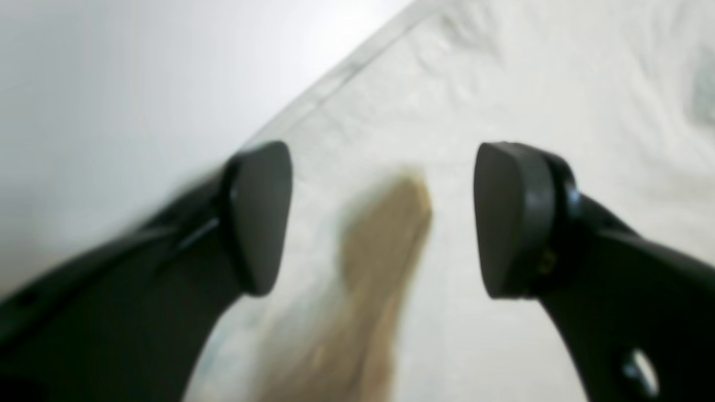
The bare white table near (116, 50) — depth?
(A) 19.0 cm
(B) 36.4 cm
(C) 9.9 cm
C
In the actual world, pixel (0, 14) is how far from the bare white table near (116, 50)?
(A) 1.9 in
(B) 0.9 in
B
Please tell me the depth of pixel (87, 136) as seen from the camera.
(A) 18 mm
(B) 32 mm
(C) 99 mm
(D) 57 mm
C
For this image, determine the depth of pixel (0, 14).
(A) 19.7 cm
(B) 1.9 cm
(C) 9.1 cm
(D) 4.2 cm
C
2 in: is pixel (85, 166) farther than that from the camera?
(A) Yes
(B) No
A
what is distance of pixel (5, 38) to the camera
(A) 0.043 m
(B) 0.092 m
B
